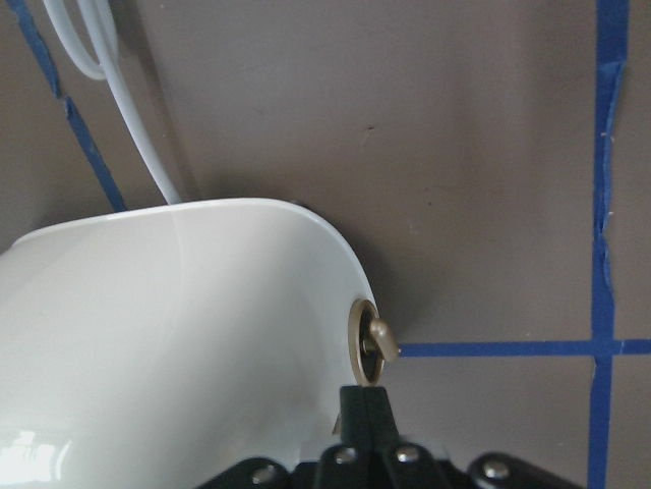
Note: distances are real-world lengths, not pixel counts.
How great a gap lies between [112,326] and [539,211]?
17.6cm

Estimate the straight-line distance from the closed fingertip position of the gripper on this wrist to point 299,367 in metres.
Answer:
0.028

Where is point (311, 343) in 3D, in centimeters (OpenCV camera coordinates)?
(-0.7, 3.8, 17.5)

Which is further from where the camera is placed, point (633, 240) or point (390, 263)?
point (390, 263)

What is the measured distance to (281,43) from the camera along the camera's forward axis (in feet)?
0.641

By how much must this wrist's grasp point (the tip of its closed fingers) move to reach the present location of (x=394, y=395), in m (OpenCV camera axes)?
(0.028, 0.035, 0.131)

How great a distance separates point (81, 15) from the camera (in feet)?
0.693

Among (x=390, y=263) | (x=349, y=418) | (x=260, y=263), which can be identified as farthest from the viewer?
(x=390, y=263)

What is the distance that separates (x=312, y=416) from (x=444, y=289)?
0.104m

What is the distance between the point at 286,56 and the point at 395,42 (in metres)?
0.046

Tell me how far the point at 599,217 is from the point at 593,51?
6.9cm

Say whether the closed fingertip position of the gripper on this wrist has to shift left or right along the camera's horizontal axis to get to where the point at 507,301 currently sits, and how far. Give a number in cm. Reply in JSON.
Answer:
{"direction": "right", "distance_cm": 7.6}

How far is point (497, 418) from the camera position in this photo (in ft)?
0.912

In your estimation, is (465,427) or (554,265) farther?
(465,427)

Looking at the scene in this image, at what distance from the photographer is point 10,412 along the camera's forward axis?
134mm

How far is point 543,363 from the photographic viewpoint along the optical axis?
24.8cm

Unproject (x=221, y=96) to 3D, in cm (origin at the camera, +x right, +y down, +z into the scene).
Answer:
(-5.0, -6.6, 21.5)

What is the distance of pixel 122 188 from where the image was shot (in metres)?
0.260

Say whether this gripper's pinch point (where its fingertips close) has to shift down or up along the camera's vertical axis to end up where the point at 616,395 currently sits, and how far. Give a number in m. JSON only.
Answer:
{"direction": "down", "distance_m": 0.021}

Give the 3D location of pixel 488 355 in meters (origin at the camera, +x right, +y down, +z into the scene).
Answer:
(0.085, 0.061, 0.255)

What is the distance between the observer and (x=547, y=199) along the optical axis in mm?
201

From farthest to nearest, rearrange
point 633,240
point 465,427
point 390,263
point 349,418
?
point 465,427 → point 390,263 → point 633,240 → point 349,418

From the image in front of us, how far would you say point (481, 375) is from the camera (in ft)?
0.865

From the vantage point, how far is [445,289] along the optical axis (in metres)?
0.240

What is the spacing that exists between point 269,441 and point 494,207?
13.6 cm
